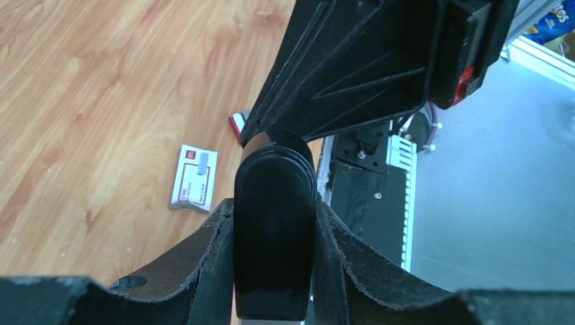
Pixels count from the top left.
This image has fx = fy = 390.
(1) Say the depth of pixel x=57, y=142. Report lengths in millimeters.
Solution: Approx. 368 mm.
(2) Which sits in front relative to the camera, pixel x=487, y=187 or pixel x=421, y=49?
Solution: Pixel x=421, y=49.
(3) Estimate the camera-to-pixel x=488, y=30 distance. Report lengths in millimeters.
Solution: Approx. 140 mm.
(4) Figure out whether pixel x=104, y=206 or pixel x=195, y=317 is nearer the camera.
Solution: Pixel x=195, y=317.
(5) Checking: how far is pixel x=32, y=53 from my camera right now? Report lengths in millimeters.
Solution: Approx. 399 mm.
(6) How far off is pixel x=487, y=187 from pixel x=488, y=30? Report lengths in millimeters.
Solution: Approx. 462 mm.
